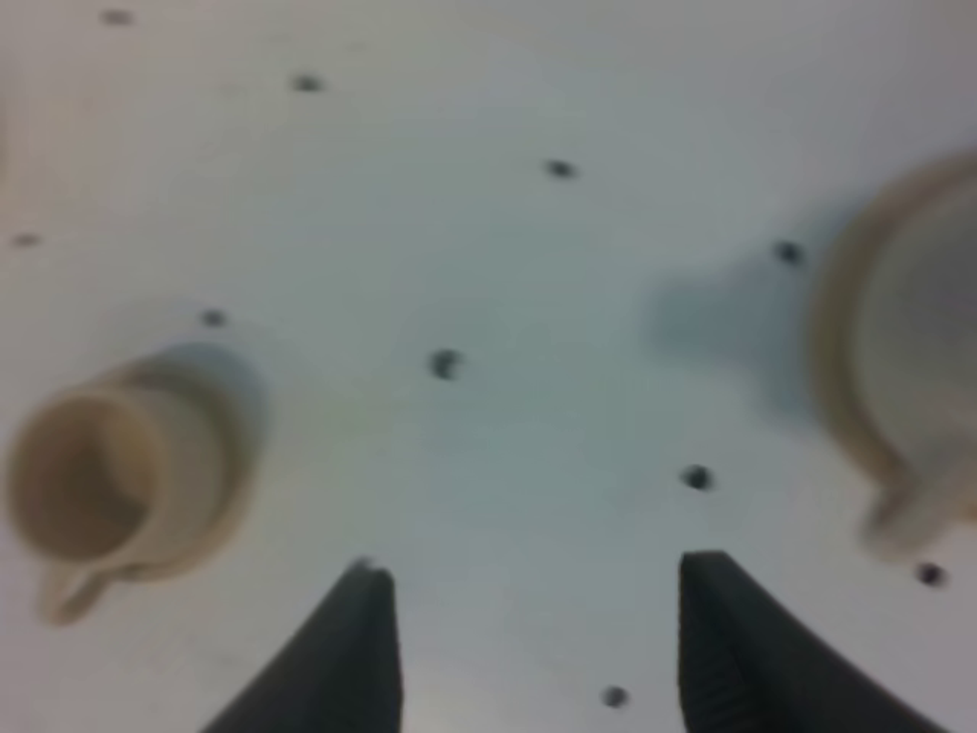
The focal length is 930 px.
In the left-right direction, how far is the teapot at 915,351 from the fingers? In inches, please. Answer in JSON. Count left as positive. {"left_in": -4}
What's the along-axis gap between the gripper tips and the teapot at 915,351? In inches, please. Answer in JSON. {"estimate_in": 4}
